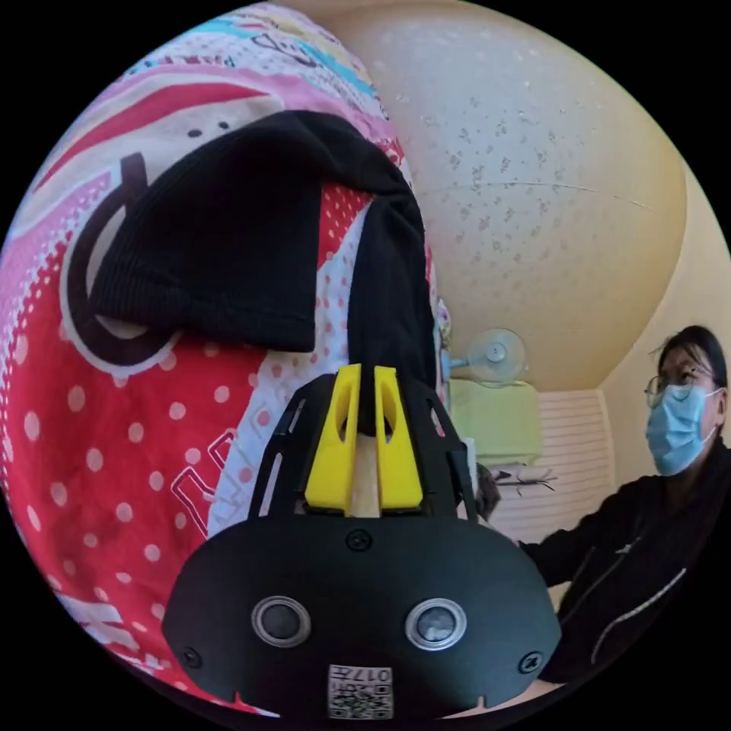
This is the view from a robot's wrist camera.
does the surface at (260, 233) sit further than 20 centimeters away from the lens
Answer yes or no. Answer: no
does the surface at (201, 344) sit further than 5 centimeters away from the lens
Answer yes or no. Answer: yes
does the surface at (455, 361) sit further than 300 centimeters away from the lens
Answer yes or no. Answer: no
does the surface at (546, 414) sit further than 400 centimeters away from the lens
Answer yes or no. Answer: no
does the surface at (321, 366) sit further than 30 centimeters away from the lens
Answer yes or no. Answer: no
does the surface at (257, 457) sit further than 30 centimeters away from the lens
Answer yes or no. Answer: no
